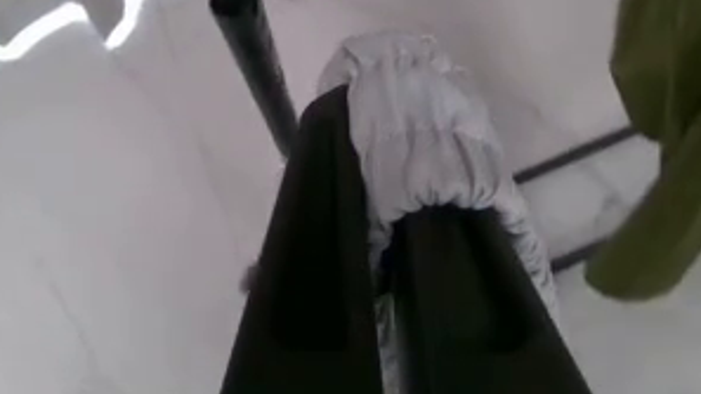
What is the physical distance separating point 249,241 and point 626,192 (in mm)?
579

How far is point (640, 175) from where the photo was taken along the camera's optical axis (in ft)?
3.897

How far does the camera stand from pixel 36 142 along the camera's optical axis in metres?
1.326

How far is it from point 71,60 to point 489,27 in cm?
76.3

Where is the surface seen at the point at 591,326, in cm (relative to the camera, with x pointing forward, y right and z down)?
(111.5, 33.6, 18.0)

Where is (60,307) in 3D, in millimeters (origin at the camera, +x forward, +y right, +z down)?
(1209, -461, 176)

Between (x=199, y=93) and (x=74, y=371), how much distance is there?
1.656 feet

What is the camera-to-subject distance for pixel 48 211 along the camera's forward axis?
1.274 m

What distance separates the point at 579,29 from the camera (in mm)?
1305

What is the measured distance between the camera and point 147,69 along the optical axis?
4.472ft

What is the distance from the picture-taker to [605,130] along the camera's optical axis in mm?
1227

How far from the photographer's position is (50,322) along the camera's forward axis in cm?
120.0

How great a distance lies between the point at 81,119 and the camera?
1337 millimetres

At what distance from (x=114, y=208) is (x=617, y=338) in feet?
2.616

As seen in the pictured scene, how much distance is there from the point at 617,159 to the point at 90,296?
850mm

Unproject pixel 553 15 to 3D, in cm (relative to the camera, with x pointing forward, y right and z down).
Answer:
(132.0, 34.8, -31.4)

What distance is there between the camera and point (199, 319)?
3.860 ft

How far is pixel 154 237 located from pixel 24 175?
0.277 m
